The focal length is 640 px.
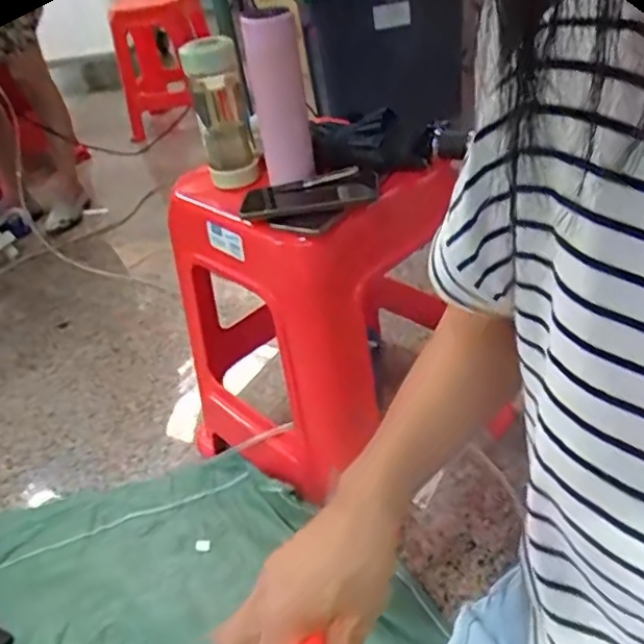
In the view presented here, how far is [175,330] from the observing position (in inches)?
54.57

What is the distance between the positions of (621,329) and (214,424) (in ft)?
2.91

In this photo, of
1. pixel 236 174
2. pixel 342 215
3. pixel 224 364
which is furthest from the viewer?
pixel 224 364

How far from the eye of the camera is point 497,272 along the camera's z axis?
33.6 cm

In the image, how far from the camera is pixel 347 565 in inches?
14.45

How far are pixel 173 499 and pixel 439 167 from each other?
65.8 cm

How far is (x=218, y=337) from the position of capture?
1025mm

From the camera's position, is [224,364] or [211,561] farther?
[224,364]

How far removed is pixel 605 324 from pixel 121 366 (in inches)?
46.24

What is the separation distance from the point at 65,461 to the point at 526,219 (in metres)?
1.04

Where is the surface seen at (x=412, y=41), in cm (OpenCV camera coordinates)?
(21.8, -67.8, 155.0)

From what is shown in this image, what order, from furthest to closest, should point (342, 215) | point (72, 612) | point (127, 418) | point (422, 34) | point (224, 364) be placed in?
point (422, 34) → point (127, 418) → point (224, 364) → point (72, 612) → point (342, 215)

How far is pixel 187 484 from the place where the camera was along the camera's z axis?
3.451ft

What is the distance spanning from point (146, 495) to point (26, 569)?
198 mm

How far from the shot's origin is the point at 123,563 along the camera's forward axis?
95.3cm

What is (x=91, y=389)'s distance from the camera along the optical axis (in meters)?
1.26

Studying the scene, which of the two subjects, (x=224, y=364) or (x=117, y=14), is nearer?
(x=224, y=364)

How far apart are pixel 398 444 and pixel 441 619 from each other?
0.56 m

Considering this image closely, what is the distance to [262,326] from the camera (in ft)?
3.69

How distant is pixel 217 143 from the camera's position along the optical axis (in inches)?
29.89

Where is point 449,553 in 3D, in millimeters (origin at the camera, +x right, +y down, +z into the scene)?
(180, 327, 906)

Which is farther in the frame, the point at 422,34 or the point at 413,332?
the point at 422,34

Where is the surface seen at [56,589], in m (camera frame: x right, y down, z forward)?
(-0.383, 0.386, 0.927)
